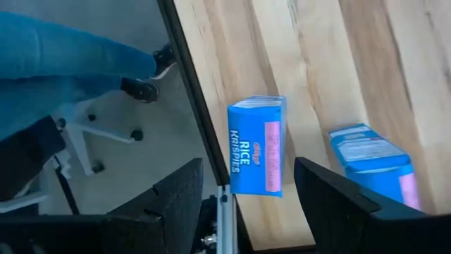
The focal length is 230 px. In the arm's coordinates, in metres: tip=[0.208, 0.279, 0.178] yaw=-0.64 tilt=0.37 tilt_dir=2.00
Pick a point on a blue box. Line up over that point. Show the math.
Blue box: at (257, 113)
Where the gripper would land: (271, 138)
Gap right in the image ≈ -0.010 m
Gap up in the image ≈ 0.017 m
Image right, in the arm's axes = (cos(yaw), sin(yaw)) = (cos(-0.64), sin(-0.64)) = (0.802, -0.597)
Image up, in the arm's axes = (-sin(yaw), cos(yaw)) = (0.597, 0.802)
Move = gap right × image right + gap up × image up = -0.010 × (0.802, -0.597) + 0.017 × (0.597, 0.802) = (0.002, 0.020) m
New position = tip + move = (0.208, 0.279) + (0.002, 0.020) = (0.210, 0.299) m
Distance to move = √(0.002² + 0.020²) = 0.02010 m
Lined up already (within 0.02 m)? 0.02010 ≥ 0.02, so no
